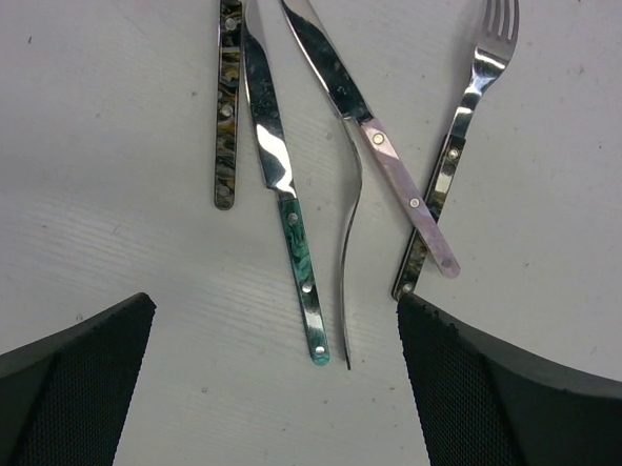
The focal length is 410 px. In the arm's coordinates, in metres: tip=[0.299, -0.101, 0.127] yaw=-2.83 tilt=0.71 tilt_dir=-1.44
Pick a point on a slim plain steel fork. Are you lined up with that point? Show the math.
Slim plain steel fork: at (497, 42)
Where the gripper would land, going straight down: (247, 266)
Gap right in the image ≈ 0.146 m
Gap up in the image ≈ 0.138 m
Image right, in the arm's axes = (cos(yaw), sin(yaw)) = (cos(-2.83), sin(-2.83)) = (-0.952, -0.307)
Image up, in the arm's axes = (-sin(yaw), cos(yaw)) = (0.307, -0.952)
Move = gap right × image right + gap up × image up = 0.146 × (-0.952, -0.307) + 0.138 × (0.307, -0.952) = (-0.097, -0.176) m
Goal = tip + move = (0.299, -0.101) + (-0.097, -0.176) = (0.202, -0.277) m
Distance to move = √((-0.097)² + (-0.176)²) = 0.201 m
Lined up (within 0.02 m)? 0.201 ≥ 0.02, so no
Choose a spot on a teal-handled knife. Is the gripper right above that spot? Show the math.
Teal-handled knife: at (275, 158)
Where the gripper would land, going straight down: (247, 266)
Gap right in the image ≈ 0.017 m
Gap up in the image ≈ 0.068 m
Image right, in the arm's axes = (cos(yaw), sin(yaw)) = (cos(-2.83), sin(-2.83)) = (-0.952, -0.307)
Image up, in the arm's axes = (-sin(yaw), cos(yaw)) = (0.307, -0.952)
Move = gap right × image right + gap up × image up = 0.017 × (-0.952, -0.307) + 0.068 × (0.307, -0.952) = (0.005, -0.070) m
Goal = tip + move = (0.299, -0.101) + (0.005, -0.070) = (0.304, -0.171) m
Distance to move = √(0.005² + (-0.070)²) = 0.070 m
Lined up (within 0.02 m)? 0.070 ≥ 0.02, so no
